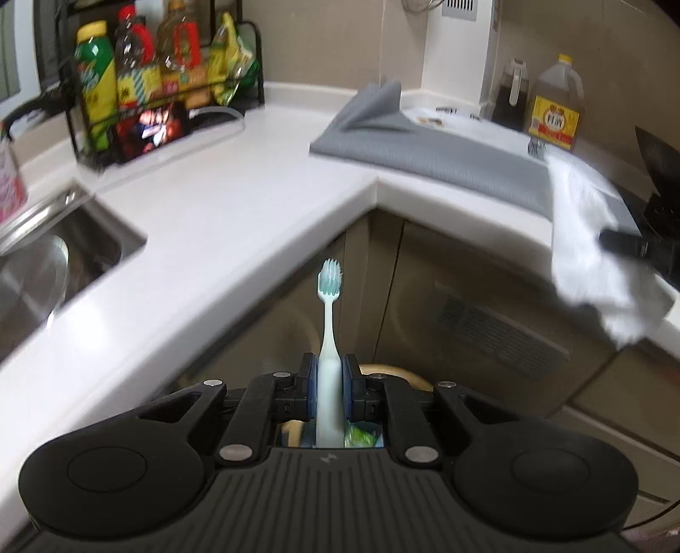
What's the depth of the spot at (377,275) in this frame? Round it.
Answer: 49 cm, roughly.
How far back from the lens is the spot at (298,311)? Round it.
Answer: 32 cm from the camera.
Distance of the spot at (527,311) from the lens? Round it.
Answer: Roughly 36 cm.
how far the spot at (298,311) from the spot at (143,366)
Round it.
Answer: Around 18 cm, point to point.
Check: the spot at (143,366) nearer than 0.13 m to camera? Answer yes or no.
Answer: No.
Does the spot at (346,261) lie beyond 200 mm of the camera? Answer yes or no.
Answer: Yes.
